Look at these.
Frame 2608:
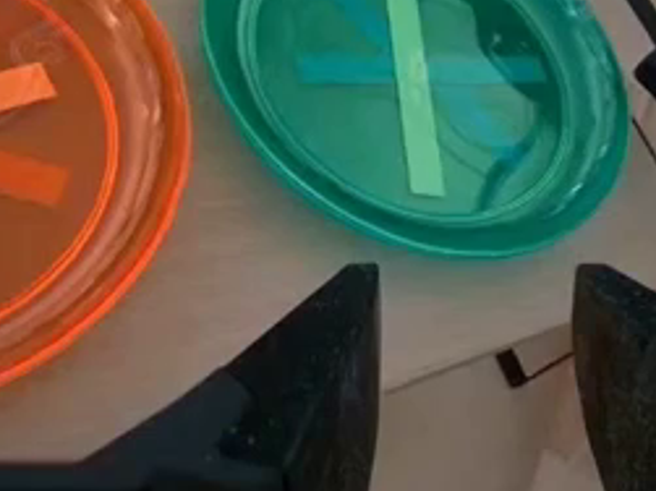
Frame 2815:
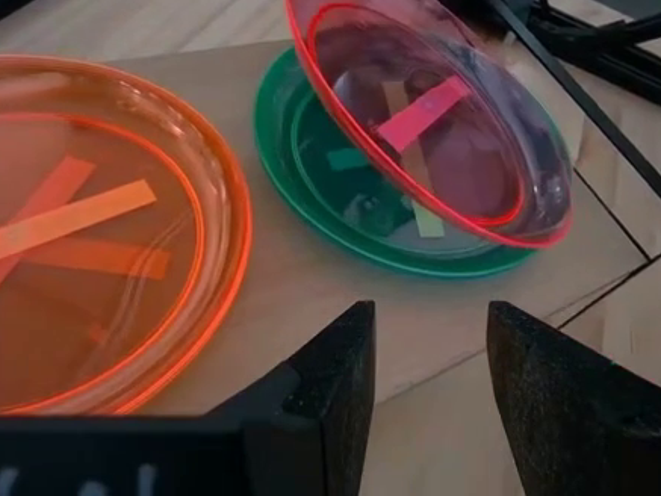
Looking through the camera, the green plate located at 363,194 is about 8.8 in away.
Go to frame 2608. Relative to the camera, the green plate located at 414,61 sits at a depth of 11.6 in.
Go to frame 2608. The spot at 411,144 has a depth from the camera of 11.0 in.
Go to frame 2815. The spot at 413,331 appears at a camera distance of 7.6 in.
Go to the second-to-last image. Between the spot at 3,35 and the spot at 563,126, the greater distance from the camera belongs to the spot at 563,126.
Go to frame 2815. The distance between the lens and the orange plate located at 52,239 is 7.4 in.
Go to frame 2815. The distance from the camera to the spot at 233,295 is 6.9 in.
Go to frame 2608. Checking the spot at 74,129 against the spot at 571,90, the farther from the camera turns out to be the spot at 571,90.
